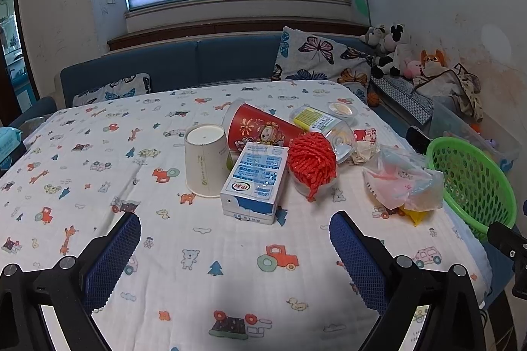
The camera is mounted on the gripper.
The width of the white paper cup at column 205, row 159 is 0.054 metres.
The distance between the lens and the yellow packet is 0.229 metres.
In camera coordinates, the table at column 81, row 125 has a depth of 0.543 metres.
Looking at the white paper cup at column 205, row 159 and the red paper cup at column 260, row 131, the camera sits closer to the white paper cup.
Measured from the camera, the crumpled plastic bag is 0.227 metres away.
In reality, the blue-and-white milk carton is 0.066 metres wide.
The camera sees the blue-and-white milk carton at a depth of 0.270 metres.
